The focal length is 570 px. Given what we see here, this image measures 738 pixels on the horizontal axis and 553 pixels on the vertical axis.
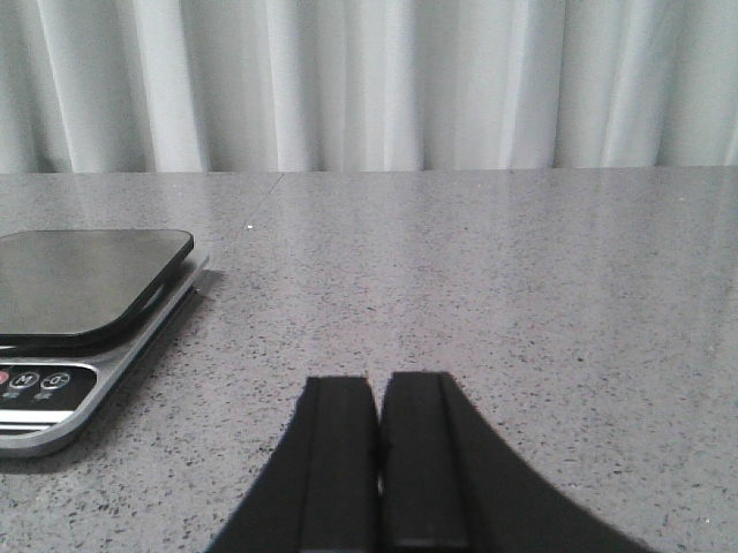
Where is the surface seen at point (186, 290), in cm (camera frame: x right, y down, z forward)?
(-11.6, 1.8, 36.8)

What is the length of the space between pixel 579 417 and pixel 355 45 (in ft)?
1.749

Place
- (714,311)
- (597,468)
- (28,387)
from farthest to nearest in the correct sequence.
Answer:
(714,311)
(28,387)
(597,468)

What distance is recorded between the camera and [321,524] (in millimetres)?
68

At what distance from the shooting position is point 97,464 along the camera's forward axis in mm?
243

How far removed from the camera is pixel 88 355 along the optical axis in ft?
0.930

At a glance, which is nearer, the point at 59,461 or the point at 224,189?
the point at 59,461

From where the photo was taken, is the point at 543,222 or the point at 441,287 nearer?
the point at 441,287

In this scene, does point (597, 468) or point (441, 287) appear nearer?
point (597, 468)

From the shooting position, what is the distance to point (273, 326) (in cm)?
34.8

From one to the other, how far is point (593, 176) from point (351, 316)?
422 millimetres

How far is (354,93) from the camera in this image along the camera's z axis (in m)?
0.694

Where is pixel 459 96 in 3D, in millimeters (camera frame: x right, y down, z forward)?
(114, -203, 692)

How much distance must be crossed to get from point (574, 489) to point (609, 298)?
18.1cm

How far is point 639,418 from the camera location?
0.263 m

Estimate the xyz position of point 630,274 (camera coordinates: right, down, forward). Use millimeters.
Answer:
(189, 8, 408)

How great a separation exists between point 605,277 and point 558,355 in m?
0.119

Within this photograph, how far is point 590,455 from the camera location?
242 mm

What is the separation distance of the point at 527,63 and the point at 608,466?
20.73 inches

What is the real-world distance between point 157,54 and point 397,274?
44.1cm

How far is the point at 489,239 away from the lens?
18.85 inches

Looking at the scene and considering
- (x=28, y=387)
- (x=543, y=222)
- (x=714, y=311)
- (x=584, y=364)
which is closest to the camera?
(x=28, y=387)

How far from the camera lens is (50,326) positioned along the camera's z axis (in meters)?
0.286
